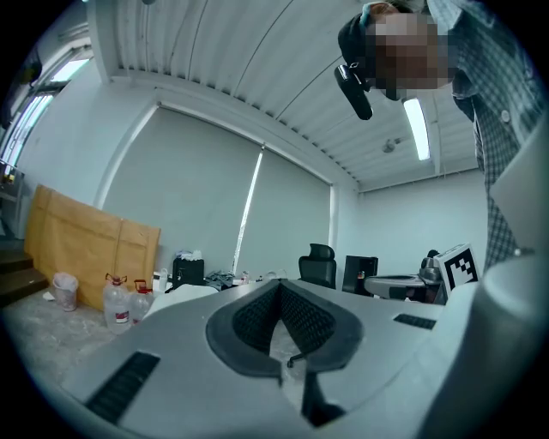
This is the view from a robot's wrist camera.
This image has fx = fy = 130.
Range to the spot at pixel (377, 229)? In feet, please. A rough figure will do. Return JSON.

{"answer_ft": 8}

Depth reading at the spot at pixel (253, 152)? In feet, please. A rough figure will do. Return JSON.

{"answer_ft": 6}

For my depth test, please say which of the spot at pixel (262, 250) and the spot at pixel (223, 237) is the farther object. Return JSON.

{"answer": "spot at pixel (262, 250)"}

